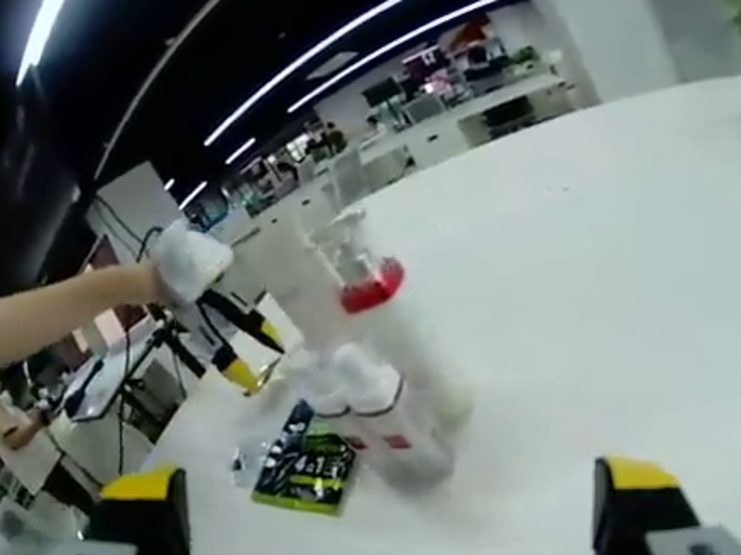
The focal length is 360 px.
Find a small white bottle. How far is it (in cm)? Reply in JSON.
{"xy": [389, 412], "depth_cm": 19.0}
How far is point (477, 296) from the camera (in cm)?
37.5
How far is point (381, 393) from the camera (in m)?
0.188
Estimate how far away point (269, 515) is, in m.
0.267
